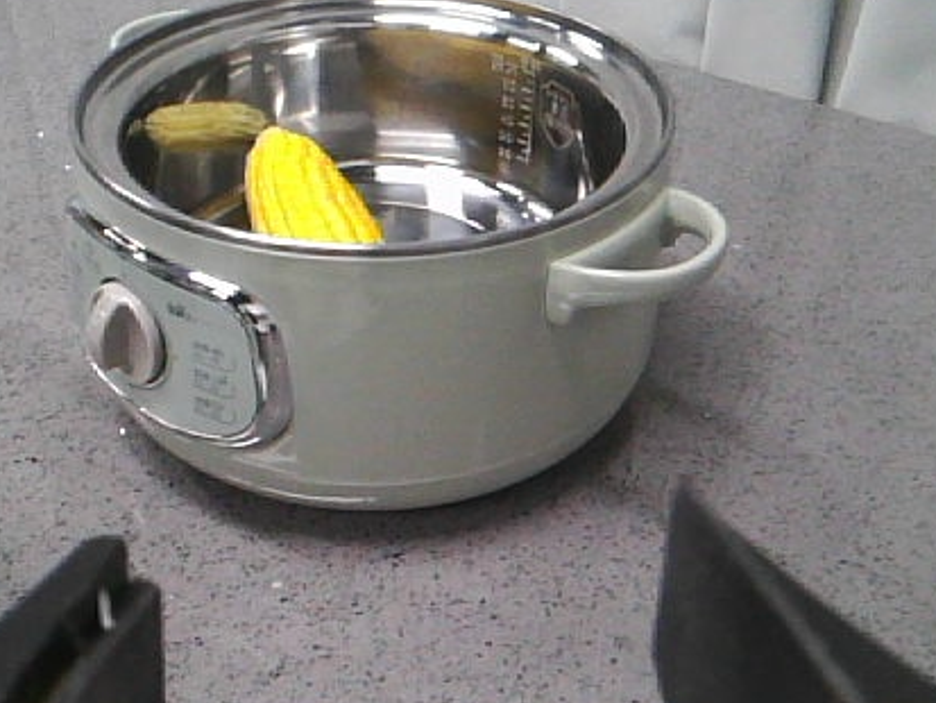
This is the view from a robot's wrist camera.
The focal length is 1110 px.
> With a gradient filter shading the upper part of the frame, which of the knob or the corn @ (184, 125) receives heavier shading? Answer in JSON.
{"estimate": "the corn"}
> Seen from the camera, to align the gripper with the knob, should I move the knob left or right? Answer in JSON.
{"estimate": "right"}
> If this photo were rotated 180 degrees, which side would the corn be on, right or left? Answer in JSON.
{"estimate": "right"}
